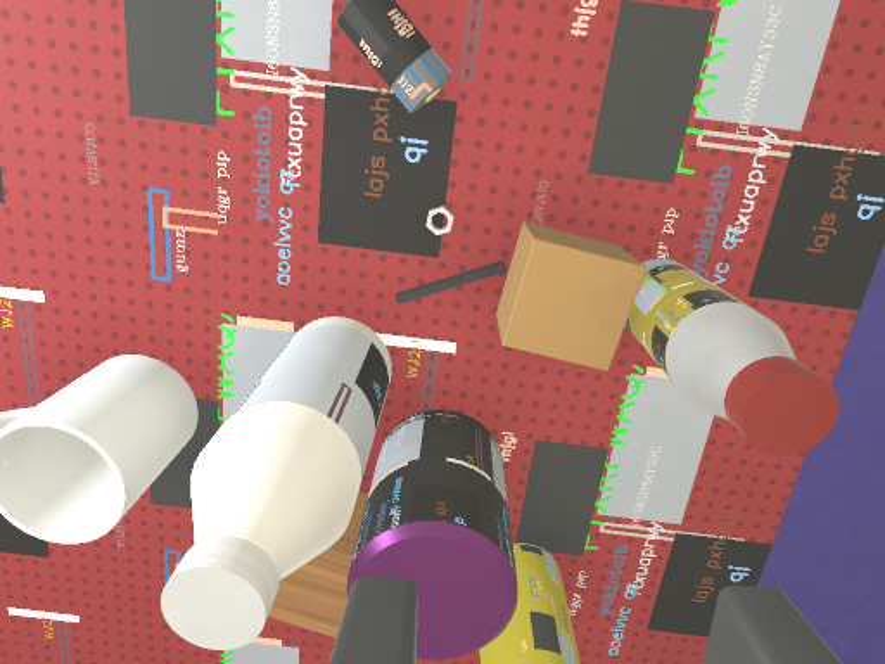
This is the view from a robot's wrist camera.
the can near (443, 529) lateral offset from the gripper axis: left by 1.8 cm
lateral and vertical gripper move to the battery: left by 3.9 cm and up by 10.3 cm
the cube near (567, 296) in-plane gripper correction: right by 3.8 cm and up by 0.0 cm
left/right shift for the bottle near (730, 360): right by 8.2 cm
